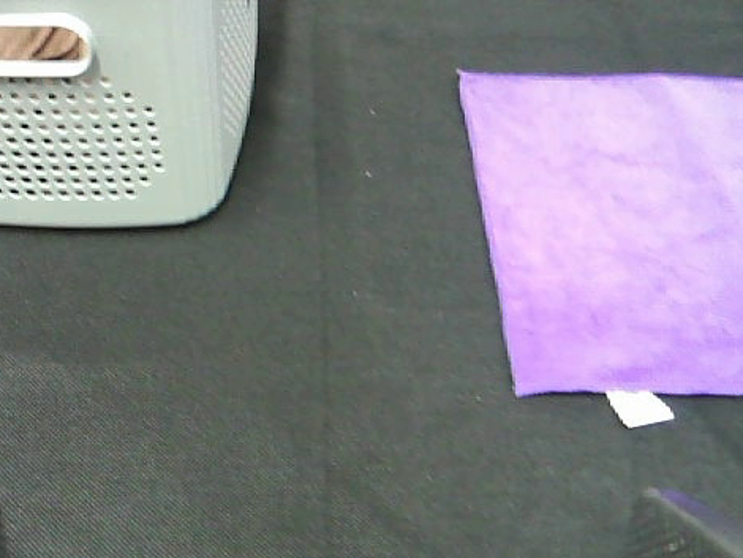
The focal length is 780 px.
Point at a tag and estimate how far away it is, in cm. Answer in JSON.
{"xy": [641, 410], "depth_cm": 35.1}
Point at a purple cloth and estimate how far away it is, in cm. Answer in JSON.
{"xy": [655, 201], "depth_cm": 43.4}
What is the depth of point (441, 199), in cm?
43.6
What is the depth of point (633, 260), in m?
0.406
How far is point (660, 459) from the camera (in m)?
0.335
